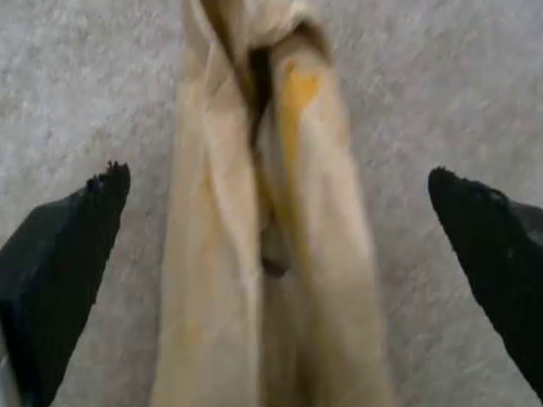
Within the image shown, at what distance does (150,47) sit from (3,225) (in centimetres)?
10.4

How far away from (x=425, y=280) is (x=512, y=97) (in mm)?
113

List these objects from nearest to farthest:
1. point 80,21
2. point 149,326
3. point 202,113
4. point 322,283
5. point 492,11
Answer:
point 322,283
point 202,113
point 149,326
point 80,21
point 492,11

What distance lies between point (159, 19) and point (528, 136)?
0.232m

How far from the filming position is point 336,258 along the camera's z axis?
0.125 metres

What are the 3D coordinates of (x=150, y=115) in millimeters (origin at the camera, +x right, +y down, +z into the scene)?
(-67, -37, 201)

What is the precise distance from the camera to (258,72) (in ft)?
0.513

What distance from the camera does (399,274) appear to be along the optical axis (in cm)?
20.2

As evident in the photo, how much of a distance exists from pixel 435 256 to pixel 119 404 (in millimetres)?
168

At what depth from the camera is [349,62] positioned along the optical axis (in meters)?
0.228

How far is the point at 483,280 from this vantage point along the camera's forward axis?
104mm

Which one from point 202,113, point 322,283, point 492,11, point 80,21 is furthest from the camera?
point 492,11

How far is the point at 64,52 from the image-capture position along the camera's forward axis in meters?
0.202

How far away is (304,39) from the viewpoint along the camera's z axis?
0.493ft

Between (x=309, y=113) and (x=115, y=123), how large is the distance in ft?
0.378

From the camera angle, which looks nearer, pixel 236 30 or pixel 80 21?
pixel 236 30

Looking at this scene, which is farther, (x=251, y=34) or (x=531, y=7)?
(x=531, y=7)

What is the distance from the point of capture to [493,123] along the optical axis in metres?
0.232

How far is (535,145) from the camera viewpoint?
232 mm

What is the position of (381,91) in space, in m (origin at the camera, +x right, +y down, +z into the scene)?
(0.067, -0.051, 0.227)

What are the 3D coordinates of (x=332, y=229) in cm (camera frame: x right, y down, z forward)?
(2.0, 0.7, 12.7)

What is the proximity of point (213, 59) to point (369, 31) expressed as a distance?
0.433 feet

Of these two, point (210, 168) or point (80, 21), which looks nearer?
point (210, 168)
